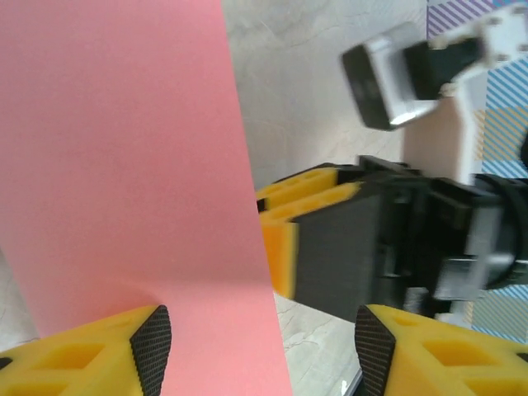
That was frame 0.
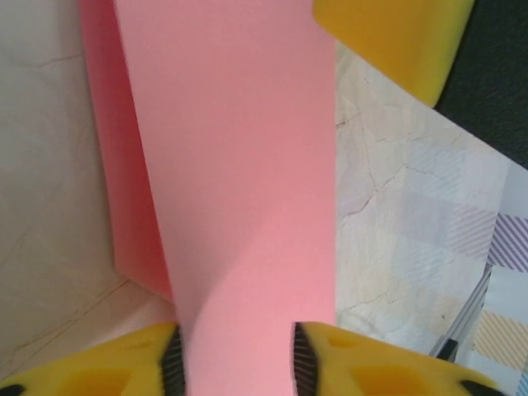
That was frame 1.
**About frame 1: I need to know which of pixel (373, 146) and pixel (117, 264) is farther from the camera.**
pixel (373, 146)

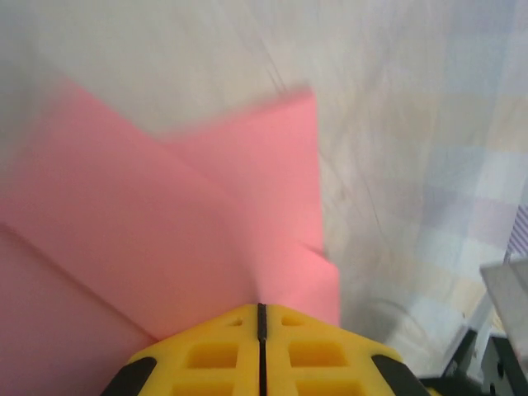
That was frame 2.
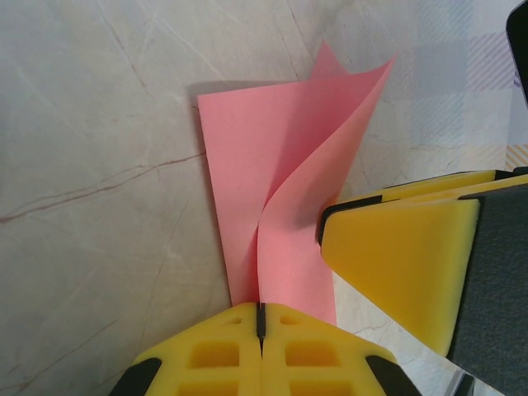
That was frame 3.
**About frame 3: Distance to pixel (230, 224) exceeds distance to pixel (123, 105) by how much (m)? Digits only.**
0.023

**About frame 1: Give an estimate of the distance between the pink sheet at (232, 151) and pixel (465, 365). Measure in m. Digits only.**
0.784

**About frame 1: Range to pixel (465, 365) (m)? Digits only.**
0.729

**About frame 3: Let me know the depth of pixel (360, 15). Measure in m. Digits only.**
0.124

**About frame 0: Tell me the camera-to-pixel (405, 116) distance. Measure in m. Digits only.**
0.140

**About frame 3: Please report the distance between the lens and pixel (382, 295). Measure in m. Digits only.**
0.080

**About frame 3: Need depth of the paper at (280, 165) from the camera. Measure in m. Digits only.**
0.096

